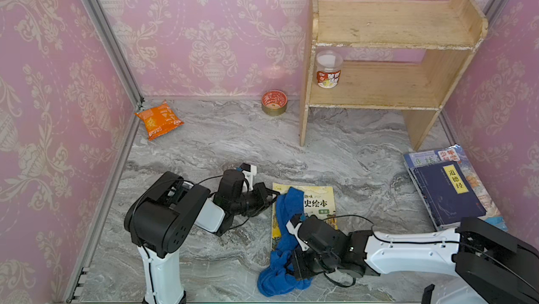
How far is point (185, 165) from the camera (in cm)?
104.2
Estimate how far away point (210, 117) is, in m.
1.173
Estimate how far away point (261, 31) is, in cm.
105.1
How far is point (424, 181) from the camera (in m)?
0.938
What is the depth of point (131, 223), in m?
0.513
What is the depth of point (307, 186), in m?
0.985
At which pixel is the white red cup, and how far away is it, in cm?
(329, 62), 94.9 cm
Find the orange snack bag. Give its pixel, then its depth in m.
(159, 120), 1.115 m
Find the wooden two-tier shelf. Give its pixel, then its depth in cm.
(458, 24), 81.0 cm
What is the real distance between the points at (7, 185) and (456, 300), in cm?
90.9
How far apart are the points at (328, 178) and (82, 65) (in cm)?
82.1
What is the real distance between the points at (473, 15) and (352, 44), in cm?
29.5
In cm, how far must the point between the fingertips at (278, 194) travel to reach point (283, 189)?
2.0
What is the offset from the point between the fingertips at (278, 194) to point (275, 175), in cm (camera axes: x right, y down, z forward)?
-1.0, -5.0, 5.4
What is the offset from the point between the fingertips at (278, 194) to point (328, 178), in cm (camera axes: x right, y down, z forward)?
16.0, -4.1, 5.0
